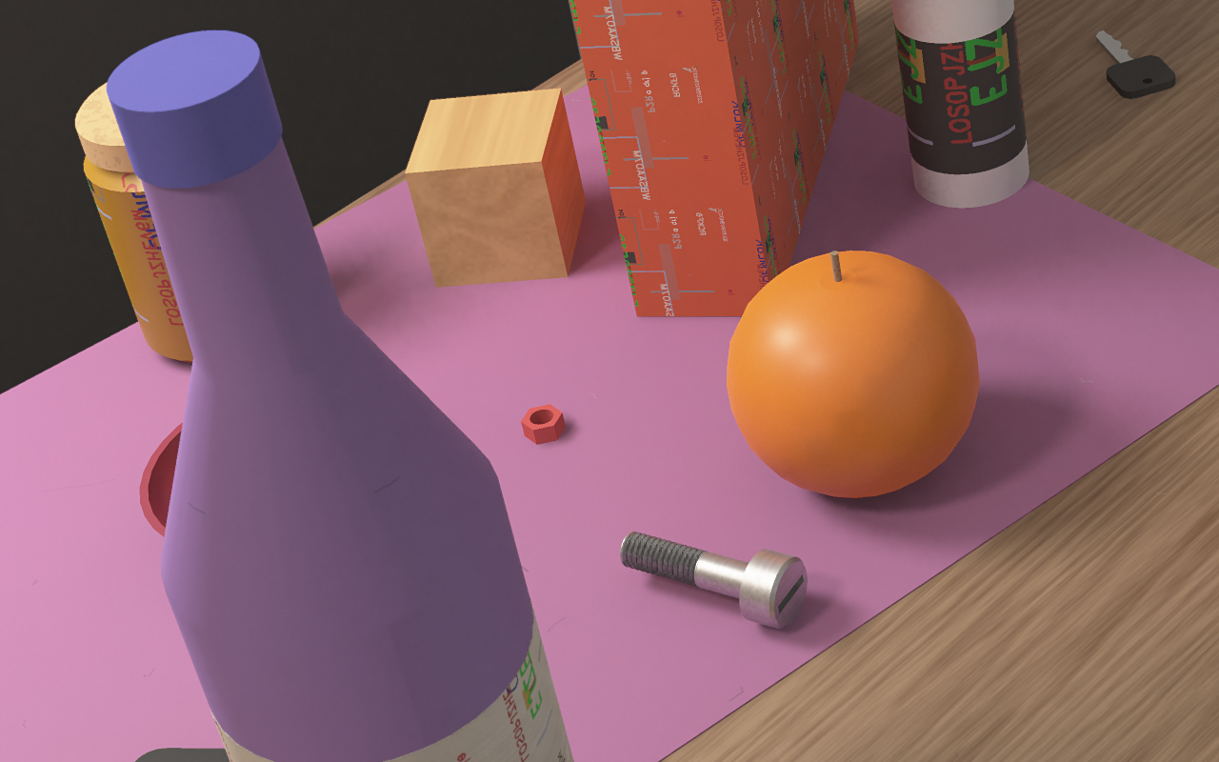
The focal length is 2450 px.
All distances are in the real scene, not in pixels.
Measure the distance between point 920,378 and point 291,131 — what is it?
2.431 feet

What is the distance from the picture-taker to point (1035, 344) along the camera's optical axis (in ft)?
2.778

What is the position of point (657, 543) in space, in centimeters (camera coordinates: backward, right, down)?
(-77.2, 1.5, 5.1)

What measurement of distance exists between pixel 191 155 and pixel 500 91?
1075 millimetres

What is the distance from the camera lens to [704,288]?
2.907 ft

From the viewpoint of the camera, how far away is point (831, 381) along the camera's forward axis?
75.1cm

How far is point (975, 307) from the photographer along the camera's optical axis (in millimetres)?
870

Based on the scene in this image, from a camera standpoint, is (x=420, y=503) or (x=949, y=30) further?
(x=949, y=30)

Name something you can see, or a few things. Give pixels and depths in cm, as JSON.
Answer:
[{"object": "bolt", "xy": [752, 583], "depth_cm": 74.4}, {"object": "key", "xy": [1134, 70], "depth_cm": 97.2}]

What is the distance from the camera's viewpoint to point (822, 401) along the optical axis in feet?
2.469

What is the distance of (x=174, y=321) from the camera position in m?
0.911

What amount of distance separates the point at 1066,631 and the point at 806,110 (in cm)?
27.7

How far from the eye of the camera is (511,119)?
0.930m

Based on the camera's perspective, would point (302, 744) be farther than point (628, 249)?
No

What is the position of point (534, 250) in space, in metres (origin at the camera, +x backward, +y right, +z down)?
(-0.926, -0.028, -0.049)

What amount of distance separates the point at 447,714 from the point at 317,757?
0.029 meters

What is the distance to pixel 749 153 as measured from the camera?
85.0 cm
